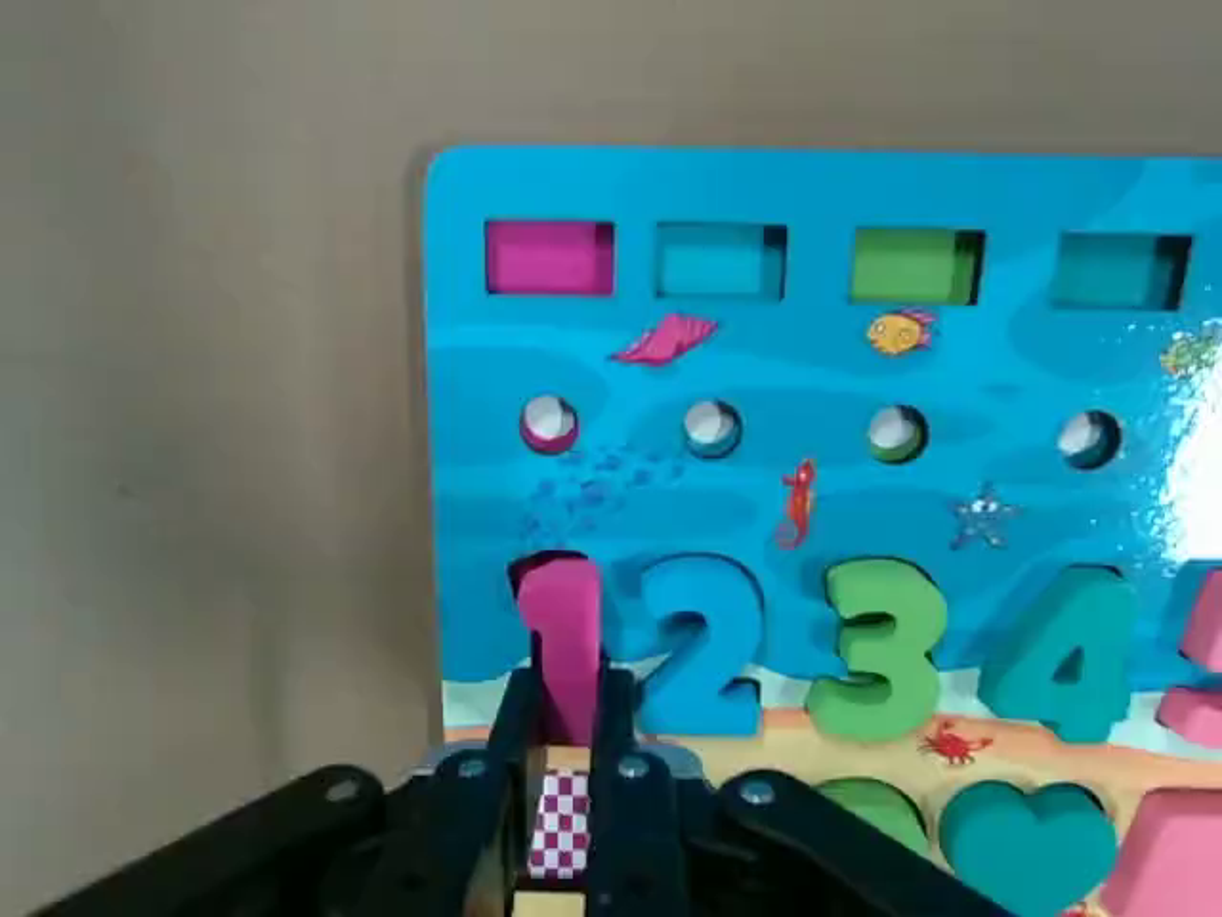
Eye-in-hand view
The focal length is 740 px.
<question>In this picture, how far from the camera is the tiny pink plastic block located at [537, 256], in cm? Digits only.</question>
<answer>14</answer>
